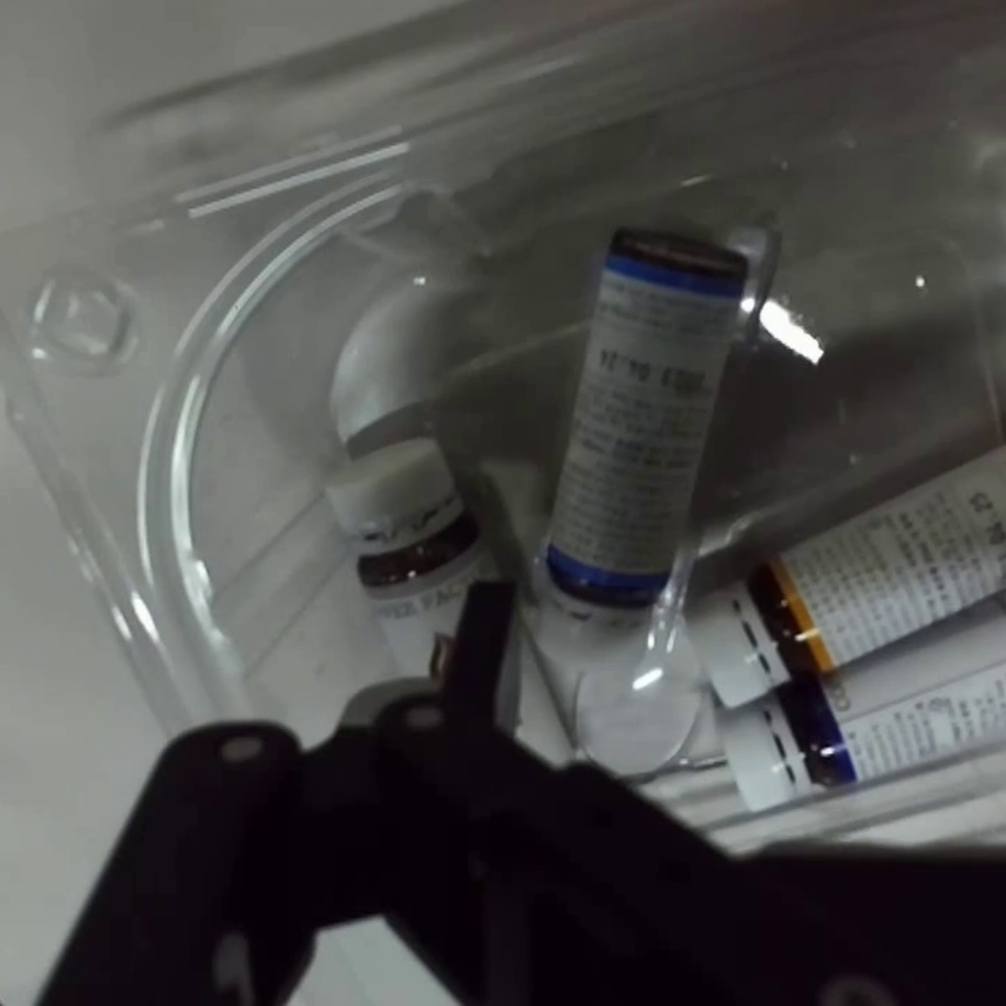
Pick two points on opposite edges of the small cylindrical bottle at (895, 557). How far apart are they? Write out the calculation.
Real size ≈ 2.3 cm
Opposite edges: (871, 508), (927, 624)
Size in pixels = √((927 - 871)² + (624 - 508)²) = 129 px
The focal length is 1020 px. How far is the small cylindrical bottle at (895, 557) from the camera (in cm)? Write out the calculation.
Depth = focal length · real size / size in pixels = 1020 · 2.3 / 129 = 18.2 cm
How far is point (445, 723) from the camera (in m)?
0.114
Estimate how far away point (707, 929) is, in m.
0.076
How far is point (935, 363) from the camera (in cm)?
19.7
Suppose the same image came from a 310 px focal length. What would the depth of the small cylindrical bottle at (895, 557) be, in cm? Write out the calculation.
Depth = focal length · real size / size in pixels = 310 · 2.3 / 129 = 5.5 cm
